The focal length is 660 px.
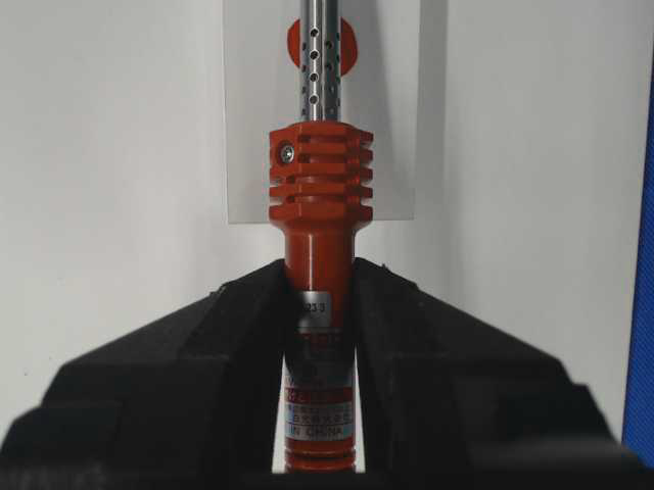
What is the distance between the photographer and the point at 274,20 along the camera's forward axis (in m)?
0.186

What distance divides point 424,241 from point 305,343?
0.270ft

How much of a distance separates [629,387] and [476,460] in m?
0.214

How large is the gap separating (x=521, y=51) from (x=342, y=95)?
0.203ft

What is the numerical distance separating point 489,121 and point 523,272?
0.169ft

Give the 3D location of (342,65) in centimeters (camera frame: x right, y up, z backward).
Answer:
(0.6, 5.3, -18.7)

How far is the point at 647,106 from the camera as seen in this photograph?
8.63 inches

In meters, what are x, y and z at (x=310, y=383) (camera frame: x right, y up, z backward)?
(-0.003, -0.028, -0.145)

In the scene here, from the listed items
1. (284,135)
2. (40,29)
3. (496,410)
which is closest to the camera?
(496,410)

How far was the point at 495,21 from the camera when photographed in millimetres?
205

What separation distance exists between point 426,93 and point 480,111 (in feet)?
0.062

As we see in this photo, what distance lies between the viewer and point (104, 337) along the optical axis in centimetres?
20.7

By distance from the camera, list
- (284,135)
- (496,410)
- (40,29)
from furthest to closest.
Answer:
(40,29), (284,135), (496,410)

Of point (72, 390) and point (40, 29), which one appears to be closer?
point (72, 390)

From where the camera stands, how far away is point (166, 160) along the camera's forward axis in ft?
0.653

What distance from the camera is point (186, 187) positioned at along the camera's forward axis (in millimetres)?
201

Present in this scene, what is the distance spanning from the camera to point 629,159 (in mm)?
222

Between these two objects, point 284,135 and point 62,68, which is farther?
point 62,68

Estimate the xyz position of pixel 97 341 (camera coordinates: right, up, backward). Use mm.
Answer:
(-70, -27, -207)

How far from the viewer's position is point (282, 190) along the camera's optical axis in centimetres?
15.0

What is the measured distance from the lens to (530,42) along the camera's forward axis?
0.208 meters
